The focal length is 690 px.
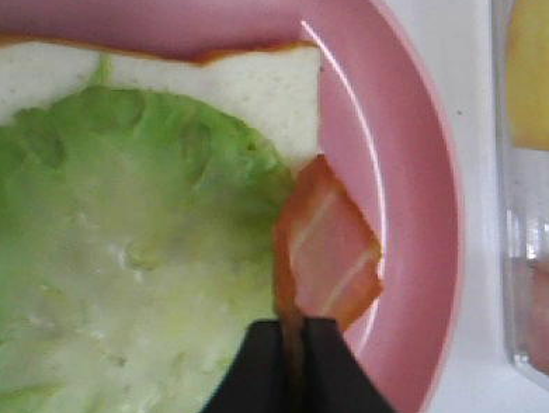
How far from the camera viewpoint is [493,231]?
0.284 meters

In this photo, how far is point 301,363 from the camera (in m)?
0.102

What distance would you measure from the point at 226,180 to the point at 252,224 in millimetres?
15

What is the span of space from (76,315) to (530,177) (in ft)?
0.590

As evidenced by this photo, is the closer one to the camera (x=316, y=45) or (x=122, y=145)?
(x=122, y=145)

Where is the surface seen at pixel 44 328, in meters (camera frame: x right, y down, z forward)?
(-0.056, 0.029, 0.171)

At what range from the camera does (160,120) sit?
17.8 centimetres

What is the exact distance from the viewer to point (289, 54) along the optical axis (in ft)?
0.652

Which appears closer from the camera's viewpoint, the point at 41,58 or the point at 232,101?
the point at 41,58

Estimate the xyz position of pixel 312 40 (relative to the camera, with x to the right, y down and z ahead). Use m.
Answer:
(0.012, -0.052, 0.213)

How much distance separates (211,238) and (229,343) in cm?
3.2

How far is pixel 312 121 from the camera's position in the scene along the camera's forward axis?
0.205m

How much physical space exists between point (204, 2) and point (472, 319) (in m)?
0.170

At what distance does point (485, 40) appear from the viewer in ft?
0.875

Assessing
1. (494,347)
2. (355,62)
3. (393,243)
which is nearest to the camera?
(355,62)

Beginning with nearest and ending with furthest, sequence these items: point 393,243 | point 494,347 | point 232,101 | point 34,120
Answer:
point 34,120 < point 232,101 < point 393,243 < point 494,347

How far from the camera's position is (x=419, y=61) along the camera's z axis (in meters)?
0.210

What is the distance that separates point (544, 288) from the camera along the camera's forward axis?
27.1 centimetres

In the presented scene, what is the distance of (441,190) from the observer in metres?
0.227

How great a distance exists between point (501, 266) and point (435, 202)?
2.97 inches

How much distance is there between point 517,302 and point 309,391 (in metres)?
0.216

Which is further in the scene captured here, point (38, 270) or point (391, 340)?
point (391, 340)

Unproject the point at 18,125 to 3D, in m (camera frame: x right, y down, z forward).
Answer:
(-0.059, -0.019, 0.163)
